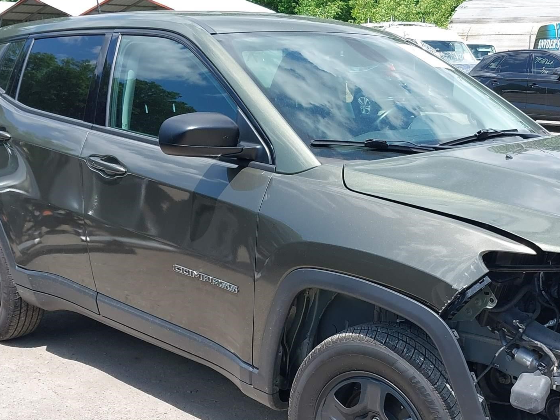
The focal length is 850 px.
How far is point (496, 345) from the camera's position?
2.96 m

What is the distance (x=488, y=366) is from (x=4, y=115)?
3.39 metres

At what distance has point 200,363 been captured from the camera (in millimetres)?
3971

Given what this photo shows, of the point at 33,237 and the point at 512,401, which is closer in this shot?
the point at 512,401

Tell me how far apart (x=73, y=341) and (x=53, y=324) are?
1.33 ft

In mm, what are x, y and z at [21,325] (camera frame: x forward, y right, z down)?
(5345, -1576, 708)

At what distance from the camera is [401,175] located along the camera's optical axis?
331 centimetres

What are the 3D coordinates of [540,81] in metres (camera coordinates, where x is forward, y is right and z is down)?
(17.44, 5.39, -2.67)

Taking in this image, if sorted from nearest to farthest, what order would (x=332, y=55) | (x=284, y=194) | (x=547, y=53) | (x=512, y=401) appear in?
1. (x=512, y=401)
2. (x=284, y=194)
3. (x=332, y=55)
4. (x=547, y=53)

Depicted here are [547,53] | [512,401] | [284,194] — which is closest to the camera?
[512,401]

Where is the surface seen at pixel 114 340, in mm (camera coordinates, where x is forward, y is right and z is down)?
(5581, -1063, 846)

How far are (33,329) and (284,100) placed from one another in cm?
264

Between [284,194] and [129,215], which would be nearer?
[284,194]

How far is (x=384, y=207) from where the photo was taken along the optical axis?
3141 mm

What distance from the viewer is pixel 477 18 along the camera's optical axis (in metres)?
33.8

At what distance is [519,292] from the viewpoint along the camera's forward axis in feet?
10.0

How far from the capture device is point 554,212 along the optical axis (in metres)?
2.93

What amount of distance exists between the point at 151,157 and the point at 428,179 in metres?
1.44

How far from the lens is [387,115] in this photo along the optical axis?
389cm

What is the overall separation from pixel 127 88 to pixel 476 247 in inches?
86.8

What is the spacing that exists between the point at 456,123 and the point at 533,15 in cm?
3043

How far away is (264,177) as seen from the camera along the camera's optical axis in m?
3.56

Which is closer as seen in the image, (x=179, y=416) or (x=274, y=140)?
(x=274, y=140)
